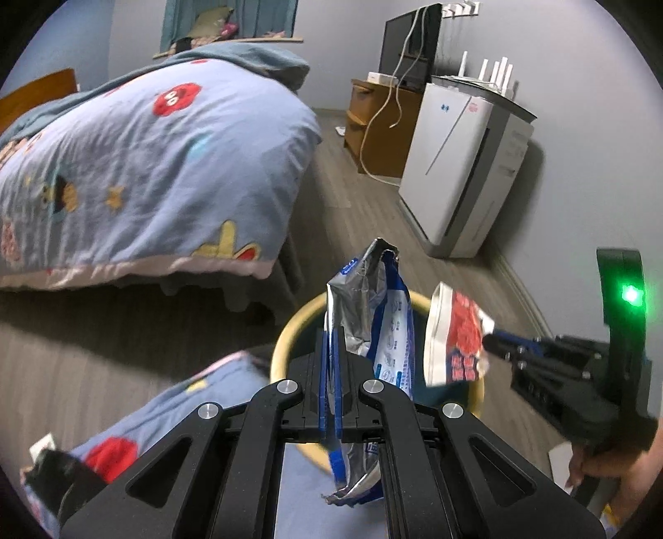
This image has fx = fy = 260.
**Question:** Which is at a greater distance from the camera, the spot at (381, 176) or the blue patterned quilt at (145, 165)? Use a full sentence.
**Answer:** Given the spot at (381, 176) and the blue patterned quilt at (145, 165), the farther one from the lens is the spot at (381, 176).

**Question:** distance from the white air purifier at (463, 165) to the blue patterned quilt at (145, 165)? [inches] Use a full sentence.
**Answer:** A string stretched from the white air purifier at (463, 165) to the blue patterned quilt at (145, 165) would measure 29.5 inches.

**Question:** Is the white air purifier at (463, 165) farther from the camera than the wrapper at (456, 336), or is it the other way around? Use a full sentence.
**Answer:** In terms of distance to the camera, between the white air purifier at (463, 165) and the wrapper at (456, 336) the larger belongs to the white air purifier.

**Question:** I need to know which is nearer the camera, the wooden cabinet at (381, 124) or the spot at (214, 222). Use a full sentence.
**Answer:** Between the wooden cabinet at (381, 124) and the spot at (214, 222), the one closer to the camera is the spot at (214, 222).

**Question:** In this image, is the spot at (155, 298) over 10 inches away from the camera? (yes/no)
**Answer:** yes

